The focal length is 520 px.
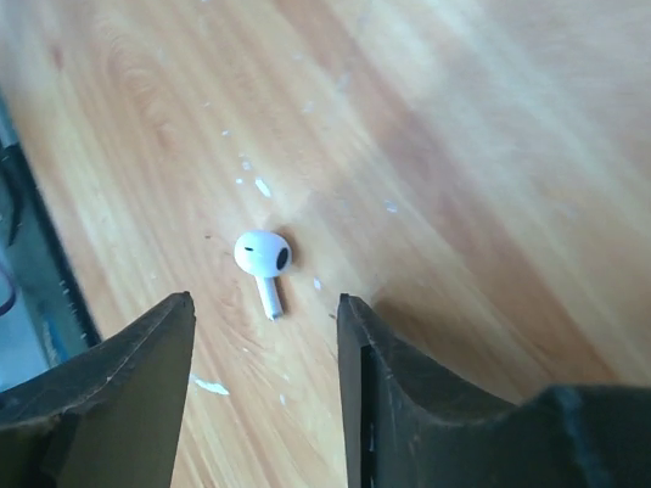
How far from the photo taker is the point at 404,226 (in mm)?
137

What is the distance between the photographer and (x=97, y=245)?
0.991 feet

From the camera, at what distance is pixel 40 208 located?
0.39 m

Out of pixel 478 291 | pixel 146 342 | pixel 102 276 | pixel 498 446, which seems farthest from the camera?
pixel 102 276

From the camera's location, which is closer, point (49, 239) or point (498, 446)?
point (498, 446)

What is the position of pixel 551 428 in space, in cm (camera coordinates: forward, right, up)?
(3.7, 1.6, -1.3)

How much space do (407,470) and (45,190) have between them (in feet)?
1.22

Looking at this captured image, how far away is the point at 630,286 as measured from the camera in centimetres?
10.2

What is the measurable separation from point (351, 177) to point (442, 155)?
0.097ft

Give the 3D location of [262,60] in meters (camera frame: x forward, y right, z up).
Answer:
(0.163, -0.020, 0.058)

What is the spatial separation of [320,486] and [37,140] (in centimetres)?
30.4

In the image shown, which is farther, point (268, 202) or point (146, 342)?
point (268, 202)

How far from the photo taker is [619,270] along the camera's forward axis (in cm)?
10.3

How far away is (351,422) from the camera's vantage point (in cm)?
11.7

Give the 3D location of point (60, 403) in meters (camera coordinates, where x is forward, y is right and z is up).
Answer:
(0.070, -0.037, -0.022)

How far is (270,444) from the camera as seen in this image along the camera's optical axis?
206 mm

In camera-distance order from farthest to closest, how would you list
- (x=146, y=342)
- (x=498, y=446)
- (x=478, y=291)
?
(x=478, y=291), (x=146, y=342), (x=498, y=446)

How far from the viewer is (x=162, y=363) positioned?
0.356ft

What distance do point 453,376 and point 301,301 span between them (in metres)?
0.09

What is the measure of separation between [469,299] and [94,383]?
86 mm

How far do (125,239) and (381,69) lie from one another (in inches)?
7.37

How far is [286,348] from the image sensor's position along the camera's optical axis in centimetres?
18.5

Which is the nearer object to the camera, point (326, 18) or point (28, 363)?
point (326, 18)
